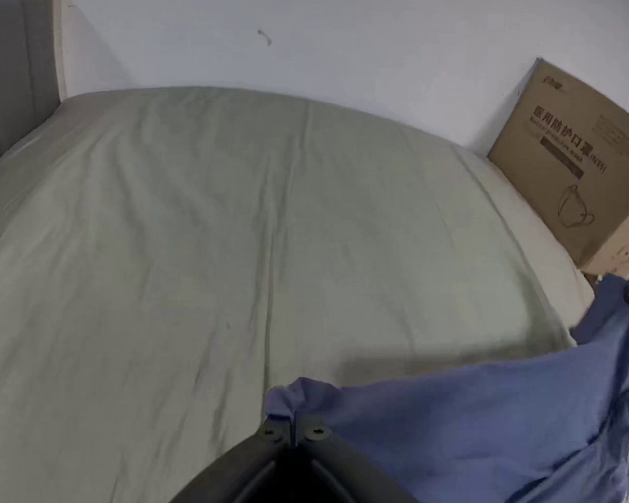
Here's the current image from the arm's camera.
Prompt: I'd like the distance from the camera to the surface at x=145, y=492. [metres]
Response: The depth is 0.130m.

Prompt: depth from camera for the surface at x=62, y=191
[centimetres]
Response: Depth: 30.8cm.

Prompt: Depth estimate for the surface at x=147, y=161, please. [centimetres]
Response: Roughly 39.4cm from the viewpoint.

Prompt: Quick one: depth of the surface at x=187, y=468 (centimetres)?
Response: Estimated at 15.3cm.

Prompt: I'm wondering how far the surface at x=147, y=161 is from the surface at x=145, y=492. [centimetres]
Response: Around 43.0cm, point to point.

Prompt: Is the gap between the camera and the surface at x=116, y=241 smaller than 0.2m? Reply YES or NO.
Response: NO

